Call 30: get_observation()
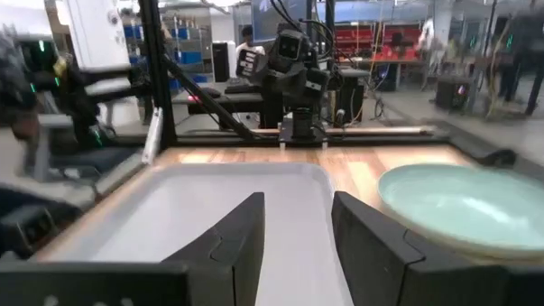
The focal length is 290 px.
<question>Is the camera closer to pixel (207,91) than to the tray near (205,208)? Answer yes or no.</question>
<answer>No.</answer>
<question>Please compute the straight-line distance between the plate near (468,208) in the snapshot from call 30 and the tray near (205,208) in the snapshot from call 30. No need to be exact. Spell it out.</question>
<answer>Forty-two centimetres.</answer>
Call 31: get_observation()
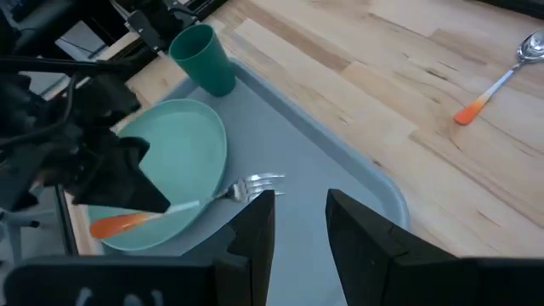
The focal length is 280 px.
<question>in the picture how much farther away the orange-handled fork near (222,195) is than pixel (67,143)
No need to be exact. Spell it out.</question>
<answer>Nineteen centimetres.</answer>
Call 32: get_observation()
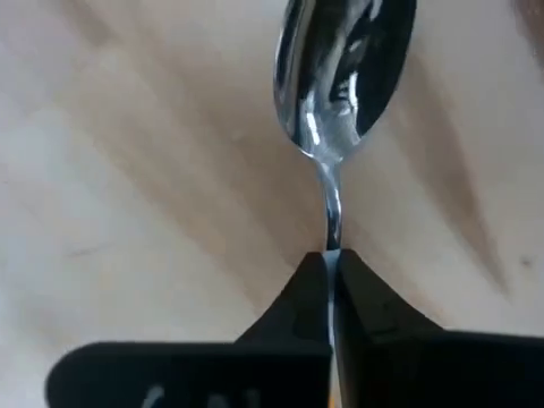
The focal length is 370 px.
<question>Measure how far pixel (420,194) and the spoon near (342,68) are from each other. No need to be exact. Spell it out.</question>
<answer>Four centimetres.</answer>
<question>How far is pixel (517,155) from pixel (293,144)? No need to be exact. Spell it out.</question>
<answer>Six centimetres.</answer>
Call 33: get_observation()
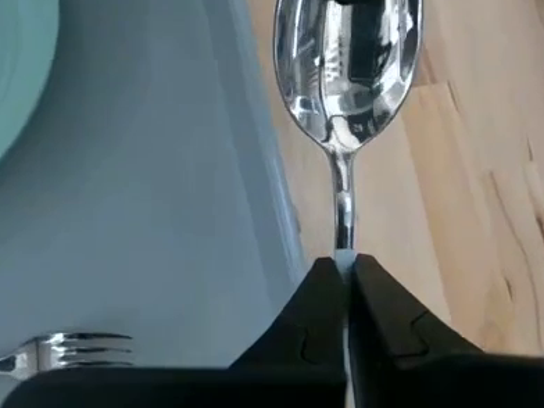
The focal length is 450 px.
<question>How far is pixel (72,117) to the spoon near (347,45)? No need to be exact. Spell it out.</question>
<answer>Twenty centimetres.</answer>
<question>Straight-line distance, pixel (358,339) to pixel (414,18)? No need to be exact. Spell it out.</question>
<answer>Seven centimetres.</answer>
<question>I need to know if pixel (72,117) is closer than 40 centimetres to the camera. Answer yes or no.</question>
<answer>Yes.</answer>
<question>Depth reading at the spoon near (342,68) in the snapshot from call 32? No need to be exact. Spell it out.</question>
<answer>Nine centimetres.</answer>
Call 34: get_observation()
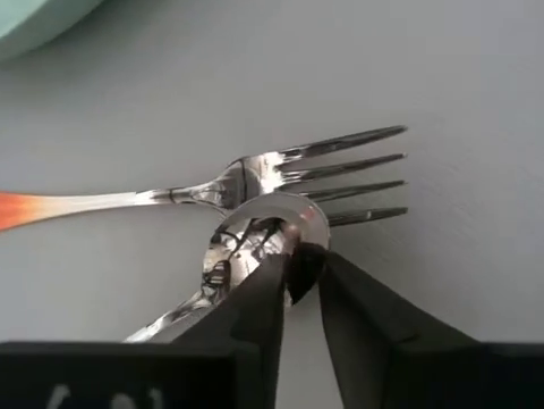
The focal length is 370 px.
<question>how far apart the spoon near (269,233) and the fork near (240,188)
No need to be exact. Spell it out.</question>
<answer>Three centimetres.</answer>
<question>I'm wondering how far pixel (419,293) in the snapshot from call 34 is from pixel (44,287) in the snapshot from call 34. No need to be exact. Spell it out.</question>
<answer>Fifteen centimetres.</answer>
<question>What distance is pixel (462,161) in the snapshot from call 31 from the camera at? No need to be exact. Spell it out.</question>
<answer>Thirty-two centimetres.</answer>
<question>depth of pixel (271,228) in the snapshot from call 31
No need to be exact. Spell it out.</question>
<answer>Nine centimetres.</answer>
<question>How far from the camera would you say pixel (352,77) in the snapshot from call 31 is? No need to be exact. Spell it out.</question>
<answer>Forty-two centimetres.</answer>
